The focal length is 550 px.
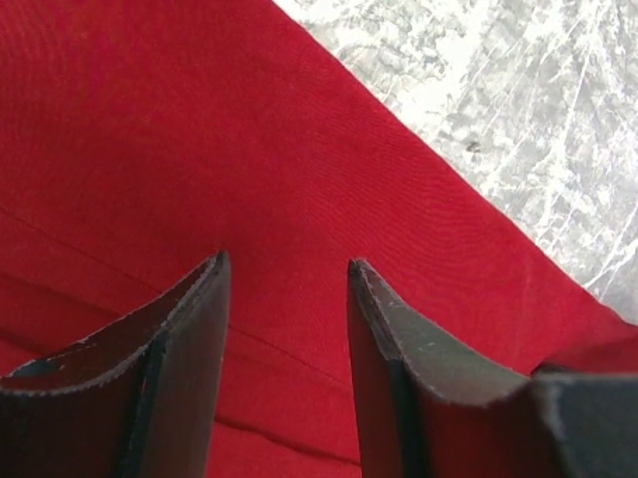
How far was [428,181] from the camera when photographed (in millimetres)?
270

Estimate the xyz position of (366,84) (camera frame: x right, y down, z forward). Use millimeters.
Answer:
(21, -67, 236)

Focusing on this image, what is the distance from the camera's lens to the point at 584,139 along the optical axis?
0.355 m

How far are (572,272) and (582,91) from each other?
0.413 ft

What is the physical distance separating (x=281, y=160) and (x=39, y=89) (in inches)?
3.53

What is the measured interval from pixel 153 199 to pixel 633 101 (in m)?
0.350

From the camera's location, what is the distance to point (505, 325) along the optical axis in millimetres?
341

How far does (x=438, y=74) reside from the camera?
0.854 ft

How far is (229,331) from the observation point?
22.1 cm

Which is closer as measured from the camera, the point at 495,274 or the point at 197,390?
the point at 197,390

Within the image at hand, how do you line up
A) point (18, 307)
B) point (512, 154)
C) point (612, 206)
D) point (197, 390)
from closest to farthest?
point (197, 390)
point (18, 307)
point (512, 154)
point (612, 206)

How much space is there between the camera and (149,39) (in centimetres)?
17.3

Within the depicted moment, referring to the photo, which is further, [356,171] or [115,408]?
[356,171]

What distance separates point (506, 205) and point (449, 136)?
7.0cm

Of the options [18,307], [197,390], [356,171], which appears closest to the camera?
[197,390]

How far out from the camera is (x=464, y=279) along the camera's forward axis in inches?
12.01

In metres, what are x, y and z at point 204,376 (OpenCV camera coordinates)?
(-0.024, 0.029, 0.117)

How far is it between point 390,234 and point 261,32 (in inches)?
4.45

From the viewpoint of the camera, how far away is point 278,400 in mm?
247

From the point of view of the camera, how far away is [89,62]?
16.4cm

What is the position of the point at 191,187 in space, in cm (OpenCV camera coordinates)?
(-4.6, -1.9, 19.5)

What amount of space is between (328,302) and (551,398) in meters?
0.217

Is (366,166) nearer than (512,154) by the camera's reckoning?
Yes
